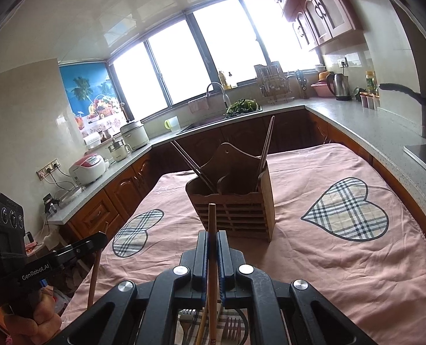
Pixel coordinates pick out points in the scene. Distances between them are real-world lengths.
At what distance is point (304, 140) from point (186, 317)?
142.6cm

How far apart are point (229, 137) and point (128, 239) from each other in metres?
1.185

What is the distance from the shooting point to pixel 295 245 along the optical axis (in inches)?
11.14

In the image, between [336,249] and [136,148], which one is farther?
[136,148]

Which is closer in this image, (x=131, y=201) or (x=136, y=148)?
(x=131, y=201)

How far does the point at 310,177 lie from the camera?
452 millimetres

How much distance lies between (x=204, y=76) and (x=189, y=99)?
0.362 meters

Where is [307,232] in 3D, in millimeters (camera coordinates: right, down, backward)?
(184, 112, -300)

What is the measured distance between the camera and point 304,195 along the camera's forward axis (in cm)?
39.7

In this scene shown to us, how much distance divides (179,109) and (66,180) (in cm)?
145.5

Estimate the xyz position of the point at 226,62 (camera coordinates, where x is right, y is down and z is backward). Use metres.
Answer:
(0.164, -1.303, -1.829)

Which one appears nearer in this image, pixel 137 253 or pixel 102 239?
pixel 102 239

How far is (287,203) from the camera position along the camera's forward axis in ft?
1.296

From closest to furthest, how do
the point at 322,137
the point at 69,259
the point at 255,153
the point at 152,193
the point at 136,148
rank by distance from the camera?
the point at 69,259 < the point at 152,193 < the point at 322,137 < the point at 255,153 < the point at 136,148

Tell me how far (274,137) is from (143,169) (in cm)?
116.4

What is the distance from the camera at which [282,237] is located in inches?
12.35

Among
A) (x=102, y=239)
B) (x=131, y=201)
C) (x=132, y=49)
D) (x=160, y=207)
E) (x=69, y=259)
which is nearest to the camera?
(x=69, y=259)

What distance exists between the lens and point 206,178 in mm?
373

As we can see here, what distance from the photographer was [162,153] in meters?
1.694

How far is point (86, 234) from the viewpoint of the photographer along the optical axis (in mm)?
877

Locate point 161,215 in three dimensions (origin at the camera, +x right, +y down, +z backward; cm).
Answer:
(-15.9, 13.3, -52.7)

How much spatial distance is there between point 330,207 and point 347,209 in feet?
0.136

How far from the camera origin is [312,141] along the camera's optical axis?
4.078 feet
